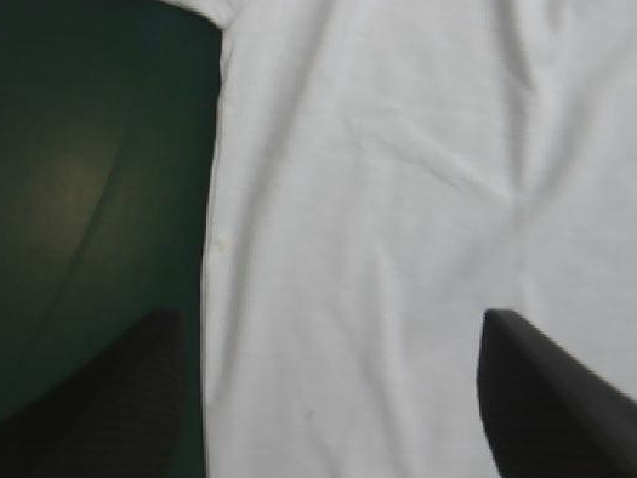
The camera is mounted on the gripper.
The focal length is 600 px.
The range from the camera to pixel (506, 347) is 10.4 cm.
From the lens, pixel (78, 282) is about 28.8 cm away.
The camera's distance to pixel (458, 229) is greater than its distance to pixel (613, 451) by 20.8 cm.
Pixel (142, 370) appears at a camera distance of 9.8 cm.
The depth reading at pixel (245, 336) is 28.6 cm.
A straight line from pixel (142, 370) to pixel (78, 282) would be 20.8 cm long.
